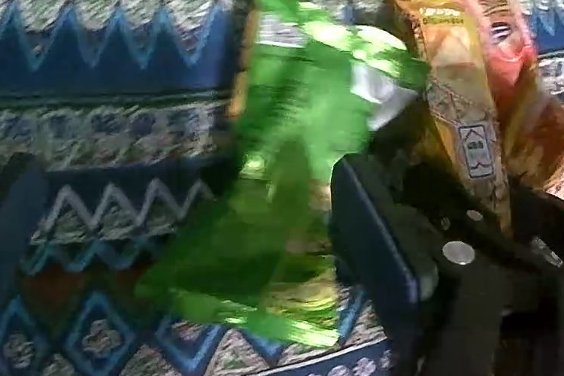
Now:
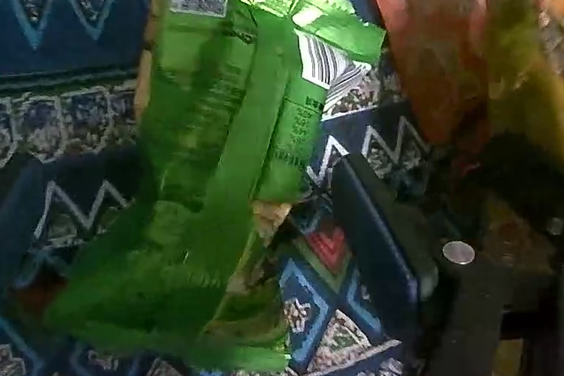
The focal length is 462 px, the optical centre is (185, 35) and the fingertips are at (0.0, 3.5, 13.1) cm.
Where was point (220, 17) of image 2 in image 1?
[298, 48]
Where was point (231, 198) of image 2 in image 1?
[300, 186]
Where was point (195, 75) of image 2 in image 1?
[278, 90]
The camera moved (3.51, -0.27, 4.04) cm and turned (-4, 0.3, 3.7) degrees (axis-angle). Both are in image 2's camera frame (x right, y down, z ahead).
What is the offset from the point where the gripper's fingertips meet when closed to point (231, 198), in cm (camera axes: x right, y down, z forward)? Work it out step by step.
Same point in image 1: (300, 186)
Lens distortion: too large to triangulate
Depth ≈ 11.6 cm
Right of the camera ≈ 1.2 cm
Down from the camera ≈ 4.3 cm
From the fingertips = (right, down, depth) - fingertips = (1.2, 4.3, 11.6) - (0.0, 3.5, 13.1) = (1.2, 0.8, -1.5) cm
If I closed now, would that point be between the fingertips? yes
